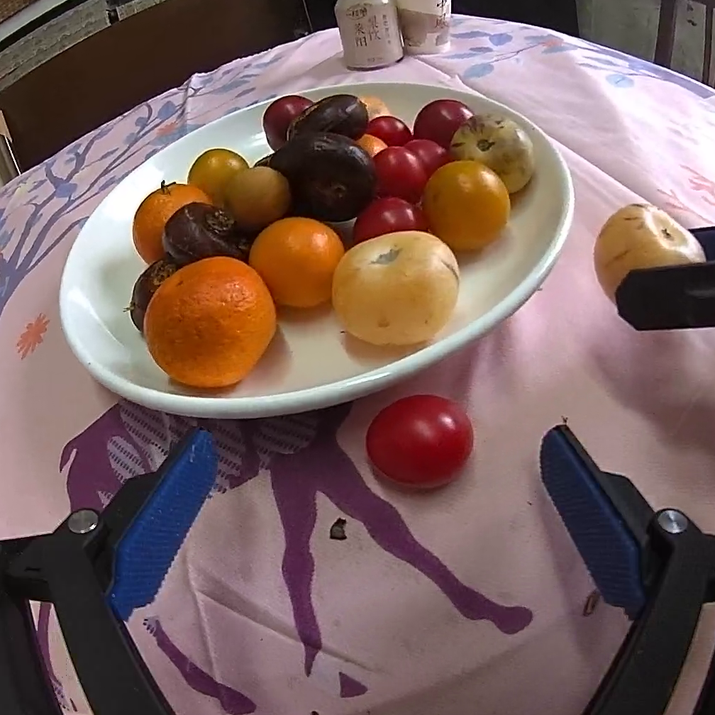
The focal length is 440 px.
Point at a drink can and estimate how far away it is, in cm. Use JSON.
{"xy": [368, 27], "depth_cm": 38.0}
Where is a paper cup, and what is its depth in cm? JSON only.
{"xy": [427, 15], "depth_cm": 38.7}
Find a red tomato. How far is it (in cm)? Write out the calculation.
Pixel: (420, 440)
Edges: (365, 442), (473, 442)
Size in the image = 473 - 365 = 108 px
Actual size ≈ 3.1 cm
Distance = focal length × actual size / size in the image = 440 × 3.1 / 108 = 12.6 cm
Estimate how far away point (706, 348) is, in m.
0.136
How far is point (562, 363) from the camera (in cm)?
15.0
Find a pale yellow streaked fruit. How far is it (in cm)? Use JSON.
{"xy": [640, 252], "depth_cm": 11.3}
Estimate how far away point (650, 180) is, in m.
0.210
